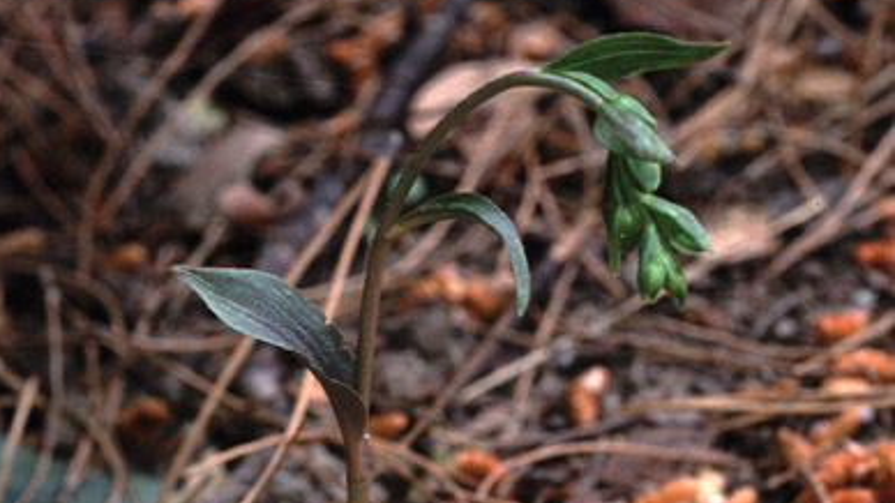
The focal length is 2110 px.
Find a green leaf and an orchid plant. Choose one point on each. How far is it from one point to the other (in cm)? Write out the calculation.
Green leaf: pixel (284, 328), depth ≈ 25.0 cm
Orchid plant: pixel (354, 374), depth ≈ 25.5 cm
Offset across the image ≈ 0.9 cm
Depth offset = 25.5 - 25.0 = 0.5 cm
Distance = sqrt(offset across the image^2 + depth offset^2) = sqrt(0.9^2 + 0.5^2) = 1.0 cm
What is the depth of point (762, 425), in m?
0.382
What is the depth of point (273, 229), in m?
0.438
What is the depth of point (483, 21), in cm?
47.0
